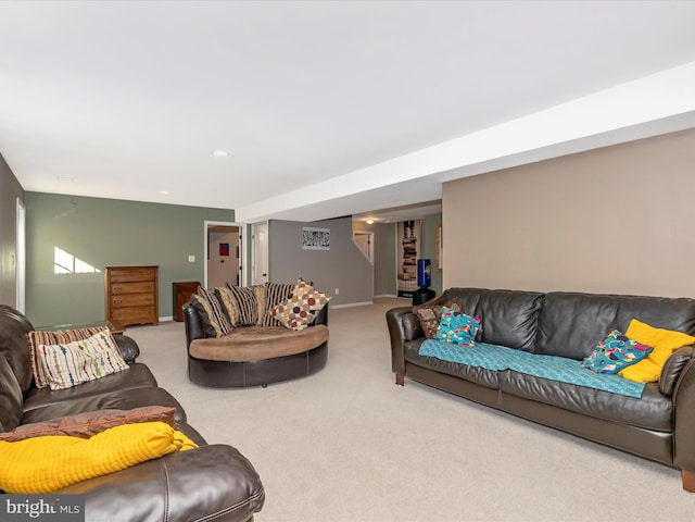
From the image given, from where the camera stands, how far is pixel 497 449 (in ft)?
7.66

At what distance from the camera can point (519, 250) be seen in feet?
12.8

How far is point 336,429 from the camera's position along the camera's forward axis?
8.67 ft

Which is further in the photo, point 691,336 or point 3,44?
point 691,336

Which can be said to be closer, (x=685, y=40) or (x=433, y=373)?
(x=685, y=40)

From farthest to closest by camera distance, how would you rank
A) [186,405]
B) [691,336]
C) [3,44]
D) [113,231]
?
[113,231]
[186,405]
[691,336]
[3,44]

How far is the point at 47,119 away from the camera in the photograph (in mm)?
2930

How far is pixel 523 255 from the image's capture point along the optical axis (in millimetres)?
3852

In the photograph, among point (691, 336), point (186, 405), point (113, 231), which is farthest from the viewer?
point (113, 231)

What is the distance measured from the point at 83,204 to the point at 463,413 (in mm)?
6910

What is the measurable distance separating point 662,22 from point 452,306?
247 cm

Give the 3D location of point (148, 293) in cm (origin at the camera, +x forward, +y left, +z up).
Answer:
(664, 359, -58)

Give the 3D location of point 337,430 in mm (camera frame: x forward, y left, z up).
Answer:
(2625, 73, -1201)

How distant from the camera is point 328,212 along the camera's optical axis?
22.1ft

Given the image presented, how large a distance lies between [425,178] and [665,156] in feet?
6.48

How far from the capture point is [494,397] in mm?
2779

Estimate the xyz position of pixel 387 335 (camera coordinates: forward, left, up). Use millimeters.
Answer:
(5734, -616, -1156)

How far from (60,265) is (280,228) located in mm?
3858

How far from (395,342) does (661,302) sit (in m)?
2.04

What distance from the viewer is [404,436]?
8.26 ft

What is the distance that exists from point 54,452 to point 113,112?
8.96 feet

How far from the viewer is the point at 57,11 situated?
5.45ft

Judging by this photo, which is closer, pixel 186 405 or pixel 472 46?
pixel 472 46
